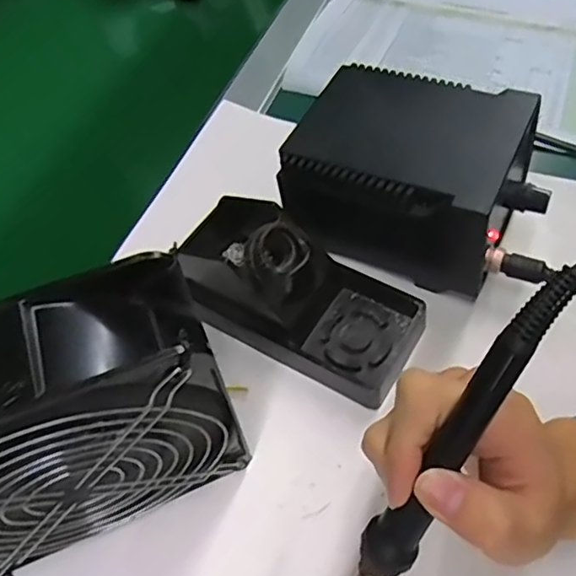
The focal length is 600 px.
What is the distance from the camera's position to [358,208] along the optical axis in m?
0.37

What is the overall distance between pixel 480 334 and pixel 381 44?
298mm

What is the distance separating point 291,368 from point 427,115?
0.18 metres

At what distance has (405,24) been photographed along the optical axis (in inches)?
21.76

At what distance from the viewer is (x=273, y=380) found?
375 millimetres

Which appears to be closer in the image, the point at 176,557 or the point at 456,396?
the point at 456,396

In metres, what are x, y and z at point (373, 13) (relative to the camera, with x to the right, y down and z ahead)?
(0.083, -0.267, 0.568)

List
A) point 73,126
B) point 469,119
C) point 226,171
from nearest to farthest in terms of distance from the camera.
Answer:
point 469,119 < point 226,171 < point 73,126

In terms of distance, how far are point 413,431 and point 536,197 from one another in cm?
21.1

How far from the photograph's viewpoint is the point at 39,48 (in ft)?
2.30

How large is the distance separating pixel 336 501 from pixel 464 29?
0.44 m

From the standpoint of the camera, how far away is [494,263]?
0.37 m

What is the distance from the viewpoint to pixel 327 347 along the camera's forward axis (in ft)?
1.24

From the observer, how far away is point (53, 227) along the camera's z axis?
0.77m

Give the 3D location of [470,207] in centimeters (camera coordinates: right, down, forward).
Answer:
(10.2, -4.5, 32.6)

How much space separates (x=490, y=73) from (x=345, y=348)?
30.1 cm

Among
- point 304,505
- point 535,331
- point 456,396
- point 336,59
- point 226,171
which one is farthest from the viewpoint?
point 336,59

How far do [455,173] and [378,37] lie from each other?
254 millimetres

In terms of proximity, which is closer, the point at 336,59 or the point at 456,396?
the point at 456,396

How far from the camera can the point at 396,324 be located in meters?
0.38

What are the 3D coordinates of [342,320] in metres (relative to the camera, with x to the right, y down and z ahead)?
(0.036, 0.021, 0.388)

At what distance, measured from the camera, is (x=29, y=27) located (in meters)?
0.70

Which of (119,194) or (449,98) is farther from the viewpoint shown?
(119,194)
